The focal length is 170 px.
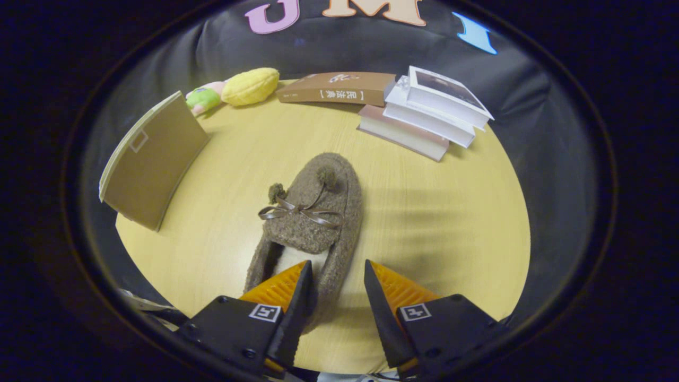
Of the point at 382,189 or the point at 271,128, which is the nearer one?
the point at 382,189

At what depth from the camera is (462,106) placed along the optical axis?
19.6cm

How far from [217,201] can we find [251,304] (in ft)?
0.830

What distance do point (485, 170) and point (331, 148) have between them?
31.1cm

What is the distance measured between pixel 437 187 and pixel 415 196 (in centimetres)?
4.5

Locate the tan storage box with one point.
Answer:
(154, 159)

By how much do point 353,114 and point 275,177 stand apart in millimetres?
213

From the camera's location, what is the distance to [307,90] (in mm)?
304

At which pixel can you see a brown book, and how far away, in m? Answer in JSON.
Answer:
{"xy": [339, 88], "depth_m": 0.275}

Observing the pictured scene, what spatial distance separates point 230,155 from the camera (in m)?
0.285

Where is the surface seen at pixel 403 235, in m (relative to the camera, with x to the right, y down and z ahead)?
(0.077, 0.055, 0.210)

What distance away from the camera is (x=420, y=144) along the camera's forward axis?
0.260 meters

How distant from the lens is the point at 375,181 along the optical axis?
0.251m

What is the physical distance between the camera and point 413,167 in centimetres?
26.3

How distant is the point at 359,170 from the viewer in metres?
0.260

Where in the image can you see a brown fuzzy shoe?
[313,212]

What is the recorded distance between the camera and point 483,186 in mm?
246

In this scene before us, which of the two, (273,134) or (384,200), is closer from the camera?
(384,200)

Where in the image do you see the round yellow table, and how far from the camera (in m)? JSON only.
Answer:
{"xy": [435, 212], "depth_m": 0.223}

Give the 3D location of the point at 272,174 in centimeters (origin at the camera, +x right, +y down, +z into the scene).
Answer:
(-11.4, -4.3, 26.3)

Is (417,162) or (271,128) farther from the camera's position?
(271,128)
